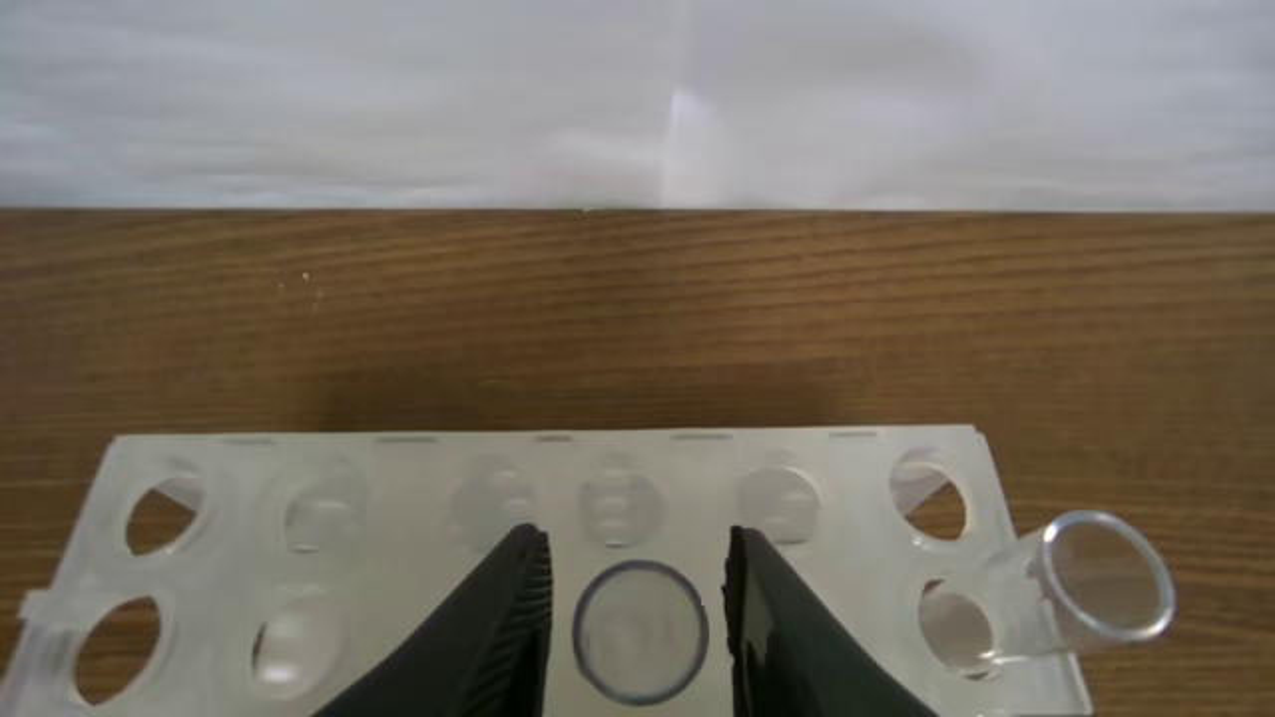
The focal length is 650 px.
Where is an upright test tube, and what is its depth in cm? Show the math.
Pixel: (638, 628)
Opposite edges: (574, 634), (706, 634)
Span in pixels = 706 - 574 = 132 px
Real span ≈ 2.5 cm
Depth = focal length × real span / span in pixels = 650 × 2.5 / 132 = 12.3 cm
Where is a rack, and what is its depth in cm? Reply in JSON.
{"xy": [399, 520], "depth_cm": 12.8}
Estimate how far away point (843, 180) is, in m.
0.277
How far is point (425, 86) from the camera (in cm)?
23.4
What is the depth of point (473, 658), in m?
0.070
